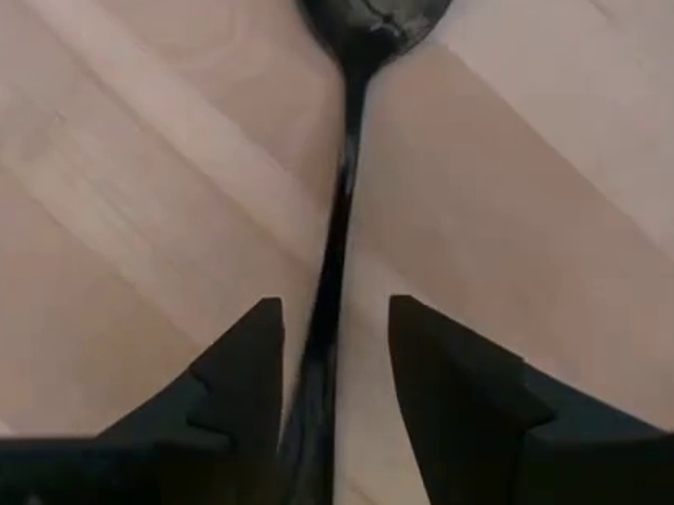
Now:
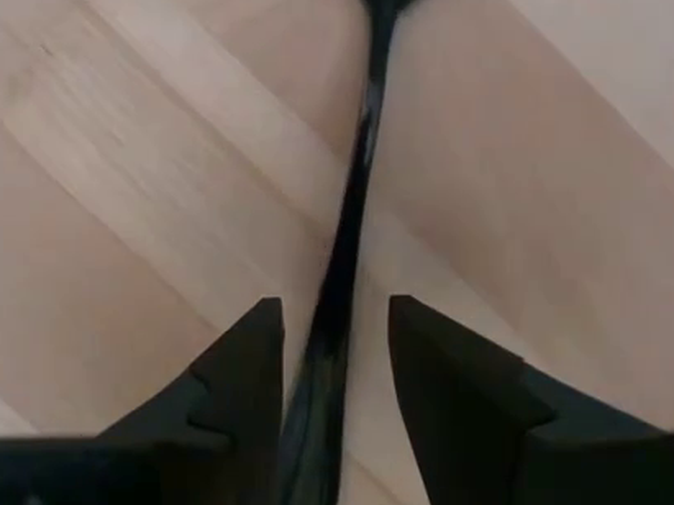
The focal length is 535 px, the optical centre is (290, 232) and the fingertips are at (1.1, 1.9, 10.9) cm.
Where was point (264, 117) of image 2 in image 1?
[252, 167]
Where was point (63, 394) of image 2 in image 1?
[52, 409]
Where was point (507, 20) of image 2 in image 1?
[464, 80]
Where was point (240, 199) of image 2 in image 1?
[230, 237]
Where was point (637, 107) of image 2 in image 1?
[581, 152]
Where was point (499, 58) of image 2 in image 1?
[458, 113]
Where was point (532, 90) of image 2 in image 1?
[488, 140]
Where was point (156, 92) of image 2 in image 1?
[156, 147]
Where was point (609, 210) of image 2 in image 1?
[562, 242]
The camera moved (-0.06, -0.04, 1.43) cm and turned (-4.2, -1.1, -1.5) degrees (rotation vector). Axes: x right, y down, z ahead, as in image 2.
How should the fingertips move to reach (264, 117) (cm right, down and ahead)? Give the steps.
In image 1: (252, 167)
Lens distortion: small
Without the rotation = (252, 167) rotated by (4.2, 1.1, 1.5) degrees = (264, 126)
Disparity in y = 126 - 117 = 9 px, too small to triangulate
Depth ≈ 12.3 cm
Right of the camera = (x - centre x) * depth / focal length = (264 - 290) * 12.3 / 535 = -0.6 cm
Down from the camera = (y - centre y) * depth / focal length = (117 - 232) * 12.3 / 535 = -2.6 cm
Offset = (right, down, depth) - fingertips = (-0.6, -2.6, 12.3) - (1.1, 1.9, 10.9) = (-1.7, -4.5, 1.4) cm
Would the fingertips close on that exact spot? no
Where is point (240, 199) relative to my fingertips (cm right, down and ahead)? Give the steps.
In image 1: (230, 237)
Lens distortion: small
Without the rotation = (230, 237) rotated by (4.2, 1.1, 1.5) degrees = (241, 196)
Disparity in y = 196 - 199 = -3 px, too small to triangulate
Depth ≈ 12.5 cm
Right of the camera = (x - centre x) * depth / focal length = (240 - 290) * 12.5 / 535 = -1.2 cm
Down from the camera = (y - centre y) * depth / focal length = (199 - 232) * 12.5 / 535 = -0.8 cm
Offset = (right, down, depth) - fingertips = (-1.2, -0.8, 12.5) - (1.1, 1.9, 10.9) = (-2.3, -2.7, 1.6) cm
Would the fingertips close on that exact spot? no
